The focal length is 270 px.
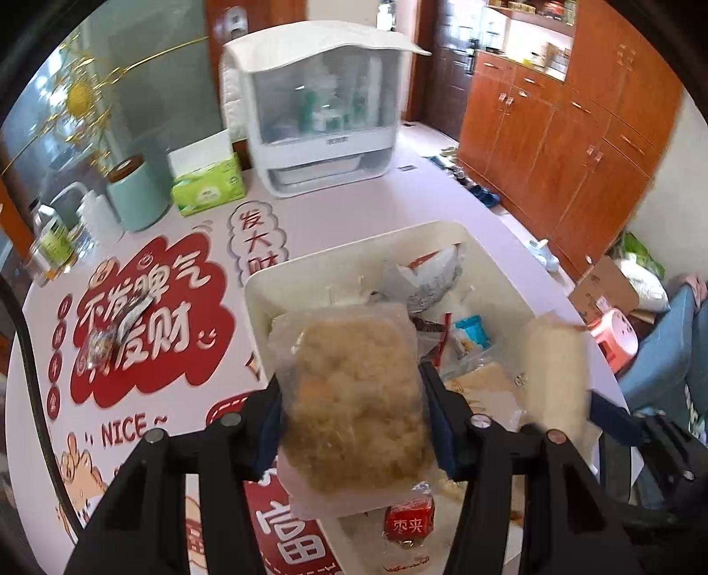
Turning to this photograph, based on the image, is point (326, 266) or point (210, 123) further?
point (210, 123)

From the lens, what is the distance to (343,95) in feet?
1.102

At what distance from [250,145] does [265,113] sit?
7.4 centimetres

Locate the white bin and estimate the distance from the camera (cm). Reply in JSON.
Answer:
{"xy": [261, 288], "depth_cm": 24.7}

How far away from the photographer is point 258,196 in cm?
45.2

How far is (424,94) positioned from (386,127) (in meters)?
2.916

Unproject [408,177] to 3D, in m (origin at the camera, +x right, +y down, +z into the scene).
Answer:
(0.111, -0.243, 0.495)

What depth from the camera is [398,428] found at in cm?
8.7

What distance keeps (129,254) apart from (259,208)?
272 millimetres

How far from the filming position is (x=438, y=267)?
25.3 cm

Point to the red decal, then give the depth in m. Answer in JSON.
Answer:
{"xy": [155, 319], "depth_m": 0.305}

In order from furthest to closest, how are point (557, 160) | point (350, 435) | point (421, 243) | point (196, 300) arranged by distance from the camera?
point (557, 160) > point (196, 300) > point (421, 243) > point (350, 435)

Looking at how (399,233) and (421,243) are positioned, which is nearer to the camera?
(399,233)

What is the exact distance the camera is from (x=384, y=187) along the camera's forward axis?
47.0cm

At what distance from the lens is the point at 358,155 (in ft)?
1.396

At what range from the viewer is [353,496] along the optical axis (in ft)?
0.268

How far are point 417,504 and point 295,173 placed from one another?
0.471m

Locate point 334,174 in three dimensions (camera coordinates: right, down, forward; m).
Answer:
(-0.031, -0.224, 0.451)

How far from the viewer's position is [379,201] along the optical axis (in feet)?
1.460
